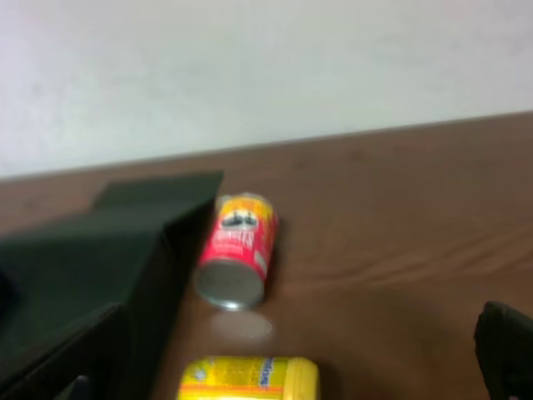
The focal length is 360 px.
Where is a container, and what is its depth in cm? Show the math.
Position in the image: (241, 378)
Opposite edges: (182, 378), (318, 378)
Apparent size = 318 − 182 = 136 px
Real size ≈ 9.3 cm
Depth = focal length × real size ÷ apparent size = 360 × 9.3 ÷ 136 = 24.6 cm
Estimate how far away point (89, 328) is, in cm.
7.8
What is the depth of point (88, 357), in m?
0.078
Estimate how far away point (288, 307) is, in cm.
35.3
